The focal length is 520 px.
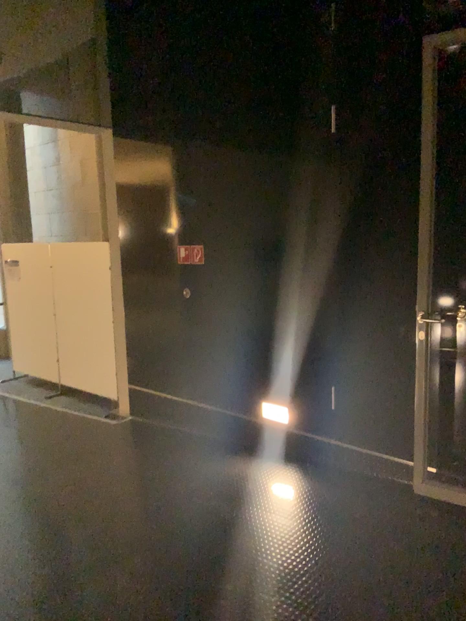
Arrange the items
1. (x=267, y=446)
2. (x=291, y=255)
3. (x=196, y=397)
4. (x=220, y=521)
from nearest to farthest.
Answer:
(x=220, y=521), (x=291, y=255), (x=267, y=446), (x=196, y=397)

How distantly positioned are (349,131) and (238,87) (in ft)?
3.32

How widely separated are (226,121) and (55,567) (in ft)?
10.2

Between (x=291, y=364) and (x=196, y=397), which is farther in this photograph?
(x=196, y=397)

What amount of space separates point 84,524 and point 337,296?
2.11 m

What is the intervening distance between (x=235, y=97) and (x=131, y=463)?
285cm

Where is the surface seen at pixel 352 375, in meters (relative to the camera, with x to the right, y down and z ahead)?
(0.81, 0.49, 3.48)

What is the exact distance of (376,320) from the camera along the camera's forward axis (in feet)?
10.8

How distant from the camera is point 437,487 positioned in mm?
3006

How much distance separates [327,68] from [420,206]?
121 cm

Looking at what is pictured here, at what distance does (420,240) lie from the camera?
2793 mm

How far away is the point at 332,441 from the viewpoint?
3637 millimetres

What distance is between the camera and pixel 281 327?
3807 millimetres

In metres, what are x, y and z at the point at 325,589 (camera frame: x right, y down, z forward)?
(0.42, 1.29, 2.34)

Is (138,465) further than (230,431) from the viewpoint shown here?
No

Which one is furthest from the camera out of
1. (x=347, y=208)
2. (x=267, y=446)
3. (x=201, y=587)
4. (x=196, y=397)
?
(x=196, y=397)

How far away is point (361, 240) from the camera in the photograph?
10.8 ft

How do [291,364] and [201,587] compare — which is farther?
[291,364]

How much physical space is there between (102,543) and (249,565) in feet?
2.80

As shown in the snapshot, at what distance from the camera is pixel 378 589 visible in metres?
2.32

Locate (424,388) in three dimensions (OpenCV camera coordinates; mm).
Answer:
(1078, 473, 2896)

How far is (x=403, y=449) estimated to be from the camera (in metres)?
3.31

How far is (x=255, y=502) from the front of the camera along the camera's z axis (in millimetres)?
3236
